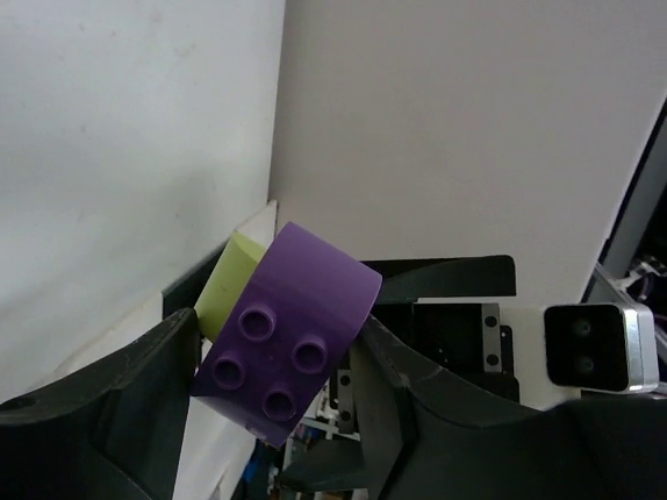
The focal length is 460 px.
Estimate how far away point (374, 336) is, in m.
0.12
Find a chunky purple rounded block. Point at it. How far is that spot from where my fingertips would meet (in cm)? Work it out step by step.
Where the fingertips would meet: pixel (280, 316), depth: about 14.9 cm
Chunky purple rounded block: pixel (307, 300), depth: about 11.6 cm
Forward = object depth - fingertip depth = 11.6 - 14.9 = -3.3 cm
Right of the fingertips: about 0.8 cm
Down from the fingertips: about -0.8 cm
Straight-line distance = sqrt(forward^2 + right^2 + down^2) = sqrt((-3.3)^2 + 0.8^2 + (-0.8)^2) = 3.5 cm
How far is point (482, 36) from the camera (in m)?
0.63
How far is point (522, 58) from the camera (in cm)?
62.5
